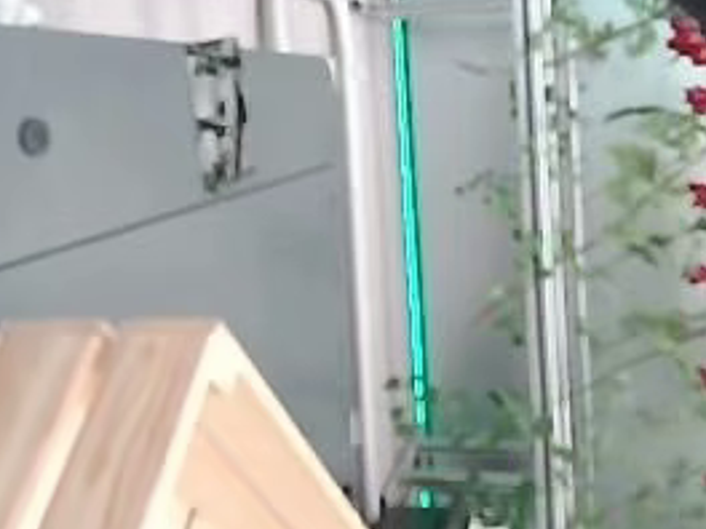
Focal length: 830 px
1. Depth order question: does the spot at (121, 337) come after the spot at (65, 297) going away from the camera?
nope
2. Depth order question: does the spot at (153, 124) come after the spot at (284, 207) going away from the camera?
nope
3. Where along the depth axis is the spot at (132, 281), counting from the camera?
56.9 cm
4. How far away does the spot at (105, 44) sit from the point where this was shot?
54.6 cm
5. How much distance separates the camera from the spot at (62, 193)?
50.9 cm
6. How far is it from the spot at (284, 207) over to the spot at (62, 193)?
30.8 cm
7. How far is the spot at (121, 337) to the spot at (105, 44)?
21.1 cm
